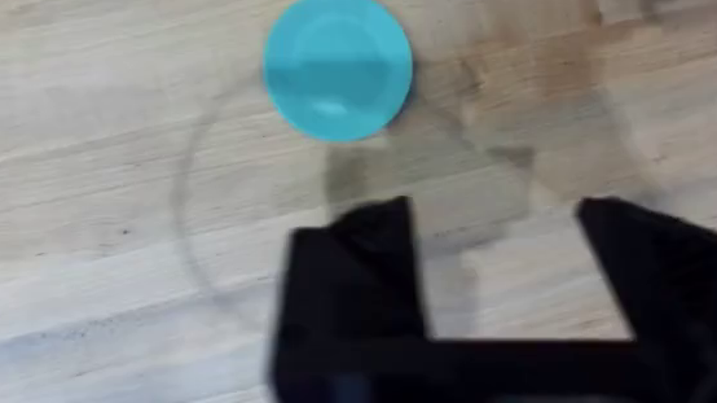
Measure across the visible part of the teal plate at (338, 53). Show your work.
Physical size ≈ 11.5 cm
Edges: (264, 66), (412, 66)
Apparent size = 412 - 264 = 148 px
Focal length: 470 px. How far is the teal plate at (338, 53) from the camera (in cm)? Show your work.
Distance = focal length * physical size / apparent size = 470 * 11.5 / 148 = 36.5 cm
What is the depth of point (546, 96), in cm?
39.1
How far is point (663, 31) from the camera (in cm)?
39.2
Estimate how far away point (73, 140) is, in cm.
36.6
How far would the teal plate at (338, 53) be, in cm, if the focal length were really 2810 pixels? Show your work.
Distance = focal length * physical size / apparent size = 2810 * 11.5 / 148 = 218.3 cm
